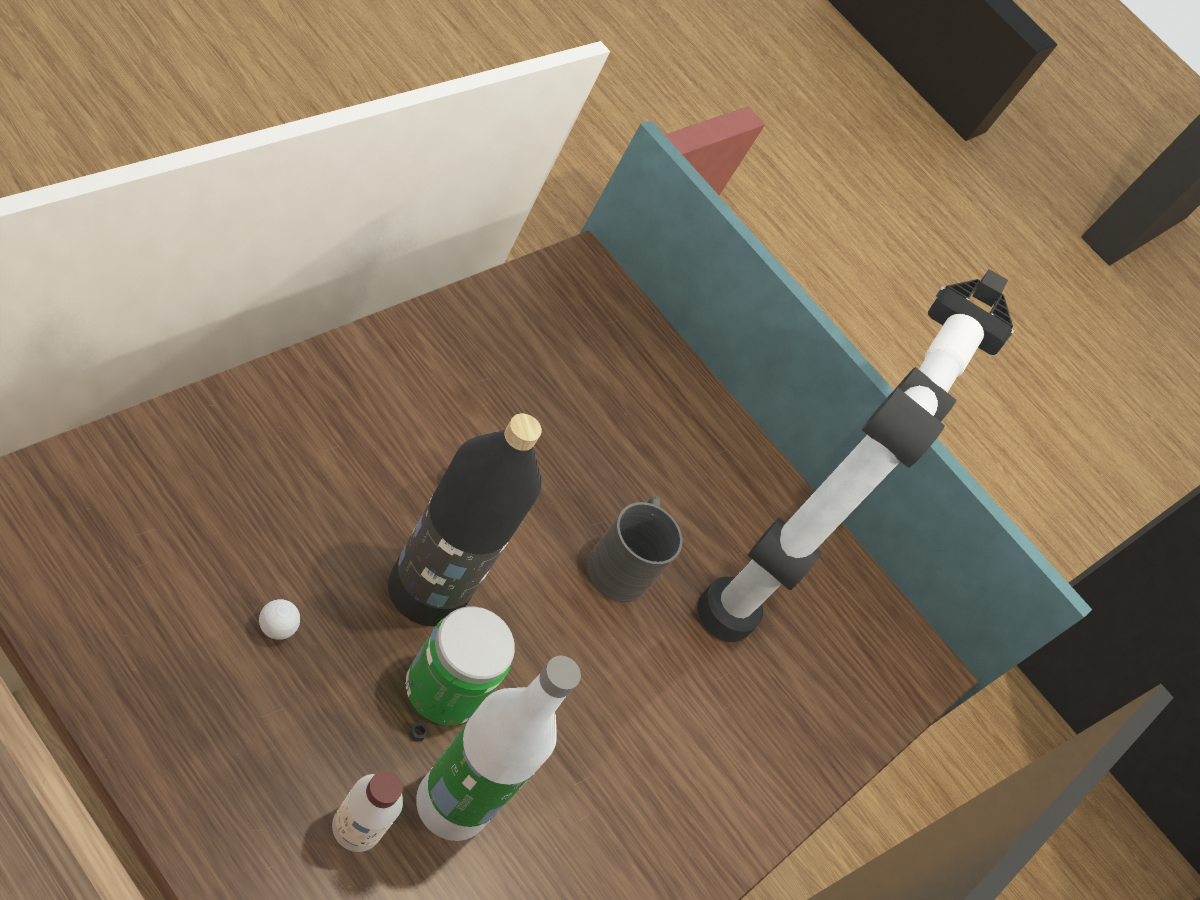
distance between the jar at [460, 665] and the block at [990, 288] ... 81 centimeters
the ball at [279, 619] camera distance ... 133 centimeters
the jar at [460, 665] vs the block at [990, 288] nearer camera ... the jar
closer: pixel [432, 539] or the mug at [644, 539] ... pixel [432, 539]
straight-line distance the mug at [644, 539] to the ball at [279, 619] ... 44 centimeters
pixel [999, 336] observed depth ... 160 centimeters
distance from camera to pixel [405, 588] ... 140 centimeters
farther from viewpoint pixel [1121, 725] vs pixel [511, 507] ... pixel [1121, 725]
